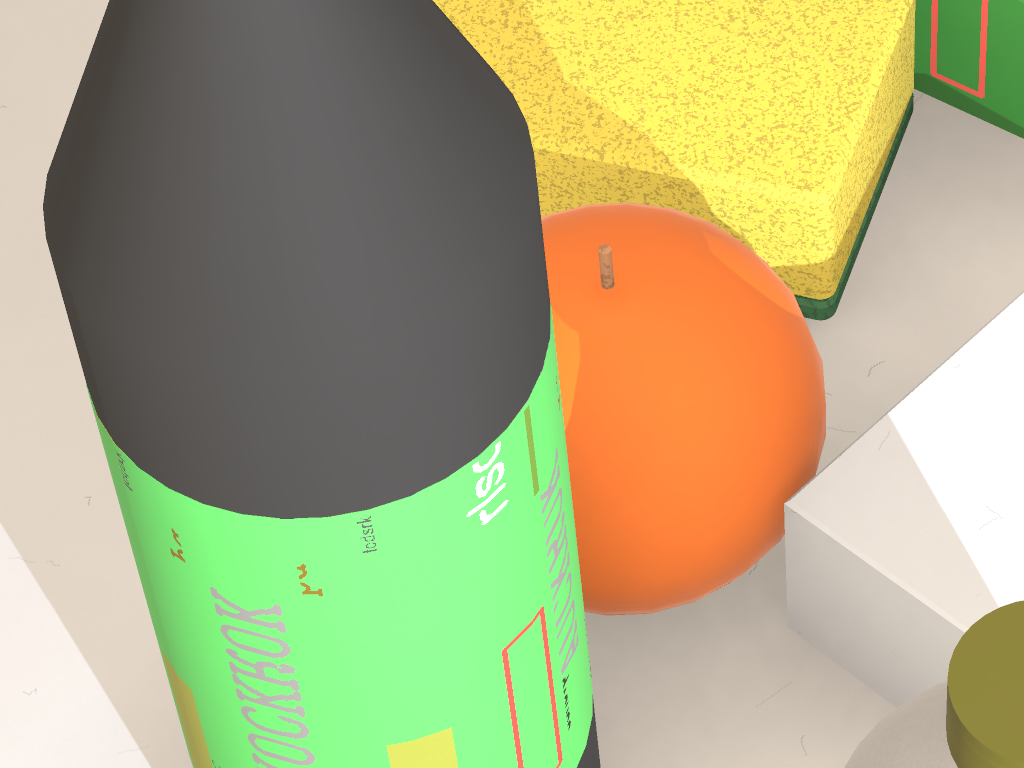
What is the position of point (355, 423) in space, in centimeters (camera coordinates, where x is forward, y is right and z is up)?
(51.6, -2.3, -0.6)

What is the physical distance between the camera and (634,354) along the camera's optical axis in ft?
2.120

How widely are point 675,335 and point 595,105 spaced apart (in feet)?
0.329

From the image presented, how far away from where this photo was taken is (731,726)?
0.680 metres

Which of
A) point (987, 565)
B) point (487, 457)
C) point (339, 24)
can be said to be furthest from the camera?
point (987, 565)

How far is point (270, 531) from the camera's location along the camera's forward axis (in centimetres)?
53.6

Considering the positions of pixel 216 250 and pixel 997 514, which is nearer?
pixel 216 250

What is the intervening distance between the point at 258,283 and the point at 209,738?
0.428 feet

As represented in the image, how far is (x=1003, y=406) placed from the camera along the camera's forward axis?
2.198 ft

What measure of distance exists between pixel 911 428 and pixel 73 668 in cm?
17.7

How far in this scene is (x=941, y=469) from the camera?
662mm

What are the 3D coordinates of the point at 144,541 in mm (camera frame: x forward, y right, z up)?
(563, -60, -26)

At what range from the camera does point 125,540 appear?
0.721 metres

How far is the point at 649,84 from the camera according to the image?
73.7cm

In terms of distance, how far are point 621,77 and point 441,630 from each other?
20.9cm

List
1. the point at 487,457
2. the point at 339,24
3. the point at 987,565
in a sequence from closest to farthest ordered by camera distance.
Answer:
the point at 339,24 → the point at 487,457 → the point at 987,565

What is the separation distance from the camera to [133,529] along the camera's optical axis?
56.6 cm

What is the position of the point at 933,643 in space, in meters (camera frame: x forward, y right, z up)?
(0.650, 0.080, -0.049)

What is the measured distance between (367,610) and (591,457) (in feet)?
0.337

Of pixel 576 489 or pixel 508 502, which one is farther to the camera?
pixel 576 489

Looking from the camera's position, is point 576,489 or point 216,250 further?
point 576,489

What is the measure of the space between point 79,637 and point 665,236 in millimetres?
149

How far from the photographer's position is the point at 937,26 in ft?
2.503
